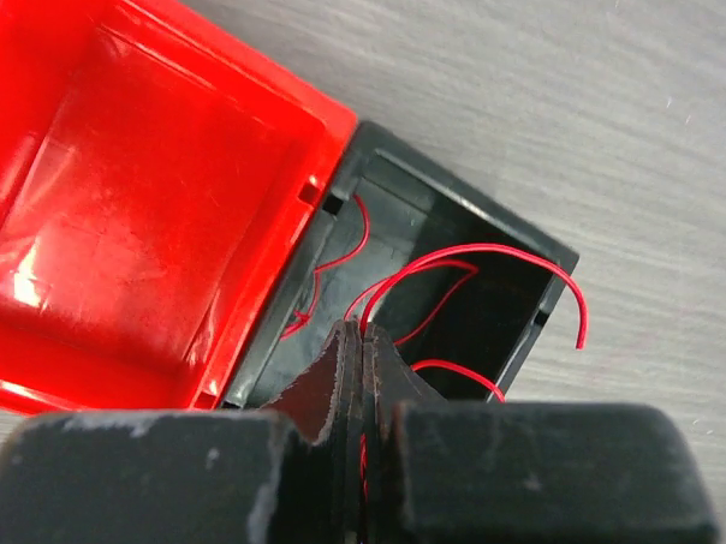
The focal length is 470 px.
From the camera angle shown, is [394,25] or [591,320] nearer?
[394,25]

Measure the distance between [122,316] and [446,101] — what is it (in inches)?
8.20

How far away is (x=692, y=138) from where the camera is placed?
0.318m

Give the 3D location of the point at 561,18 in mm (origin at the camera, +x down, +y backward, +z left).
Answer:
(-150, -276, -118)

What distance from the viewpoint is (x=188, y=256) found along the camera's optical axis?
0.242 m

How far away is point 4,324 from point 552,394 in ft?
1.069

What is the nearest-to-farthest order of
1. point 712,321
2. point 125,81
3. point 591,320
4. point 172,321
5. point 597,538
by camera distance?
point 597,538 → point 125,81 → point 172,321 → point 591,320 → point 712,321

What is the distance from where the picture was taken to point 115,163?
8.90 inches

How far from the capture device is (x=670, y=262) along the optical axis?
1.095ft

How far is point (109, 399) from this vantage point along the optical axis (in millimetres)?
212

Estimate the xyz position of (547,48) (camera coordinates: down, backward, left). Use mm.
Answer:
(-132, -277, -109)

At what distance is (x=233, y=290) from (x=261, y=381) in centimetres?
9.1

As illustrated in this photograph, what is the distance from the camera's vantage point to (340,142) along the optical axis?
0.176 metres

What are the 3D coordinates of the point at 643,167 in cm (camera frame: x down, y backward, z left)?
(-7.0, -31.2, -18.9)

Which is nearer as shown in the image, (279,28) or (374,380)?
(374,380)

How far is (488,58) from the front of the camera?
10.55 inches

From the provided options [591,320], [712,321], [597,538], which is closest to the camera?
[597,538]

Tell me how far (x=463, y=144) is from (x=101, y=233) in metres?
0.198

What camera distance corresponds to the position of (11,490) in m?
0.031

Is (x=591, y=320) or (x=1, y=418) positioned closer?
(x=1, y=418)

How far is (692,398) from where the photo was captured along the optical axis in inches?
14.48

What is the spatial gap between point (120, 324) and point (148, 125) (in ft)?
0.328

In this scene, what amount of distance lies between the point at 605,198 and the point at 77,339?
0.322m
